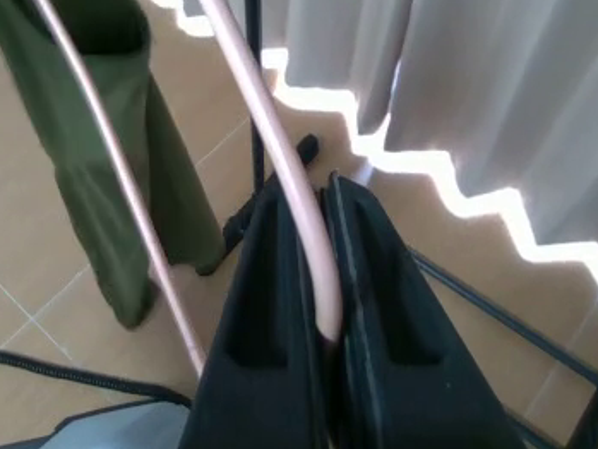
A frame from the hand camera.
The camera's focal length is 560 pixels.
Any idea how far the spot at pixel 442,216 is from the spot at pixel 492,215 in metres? 0.10
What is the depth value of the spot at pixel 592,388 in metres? 0.99
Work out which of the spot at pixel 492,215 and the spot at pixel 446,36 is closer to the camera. spot at pixel 446,36
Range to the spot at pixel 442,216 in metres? 1.13
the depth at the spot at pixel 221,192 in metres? 1.15
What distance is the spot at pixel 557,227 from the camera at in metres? 1.08
